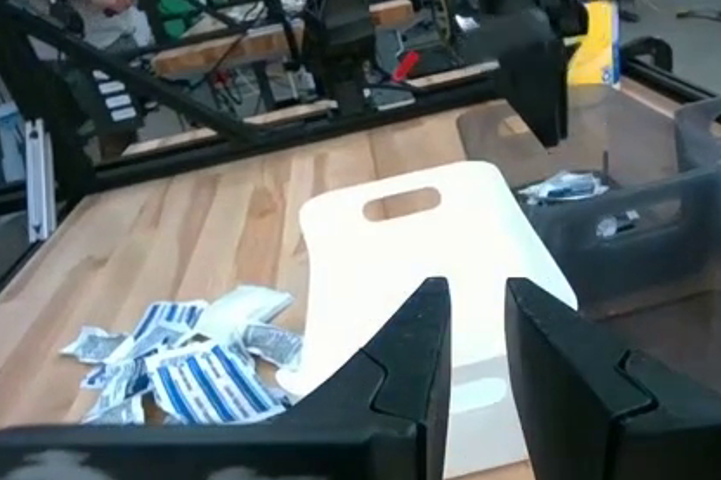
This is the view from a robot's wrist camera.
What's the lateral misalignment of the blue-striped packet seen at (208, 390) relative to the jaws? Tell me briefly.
From here, 5.9 inches to the left.
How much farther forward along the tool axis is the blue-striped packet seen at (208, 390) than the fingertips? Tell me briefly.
About 7.3 inches.
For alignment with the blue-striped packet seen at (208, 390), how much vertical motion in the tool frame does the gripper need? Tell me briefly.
Should be 6.5 inches down.
